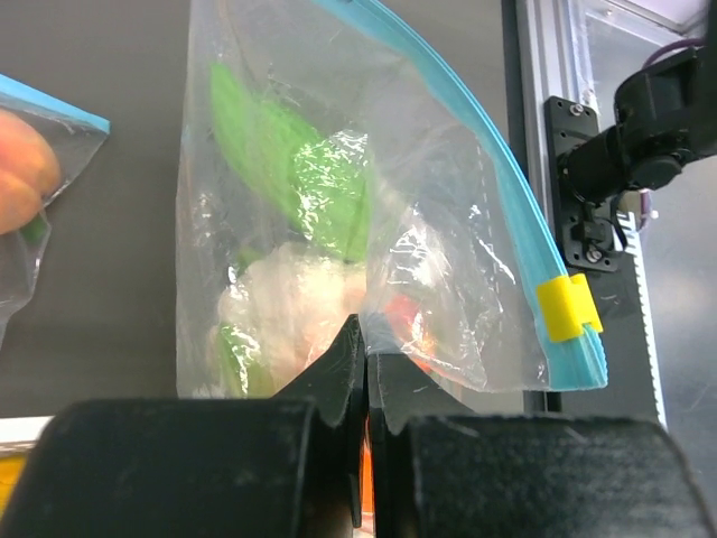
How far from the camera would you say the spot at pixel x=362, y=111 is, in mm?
150mm.
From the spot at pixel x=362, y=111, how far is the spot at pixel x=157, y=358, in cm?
22.4cm.
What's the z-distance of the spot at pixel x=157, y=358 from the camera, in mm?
288mm.
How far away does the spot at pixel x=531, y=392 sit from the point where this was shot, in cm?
38.6cm.
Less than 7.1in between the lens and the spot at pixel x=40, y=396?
No.
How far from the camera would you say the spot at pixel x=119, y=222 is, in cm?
30.0cm.
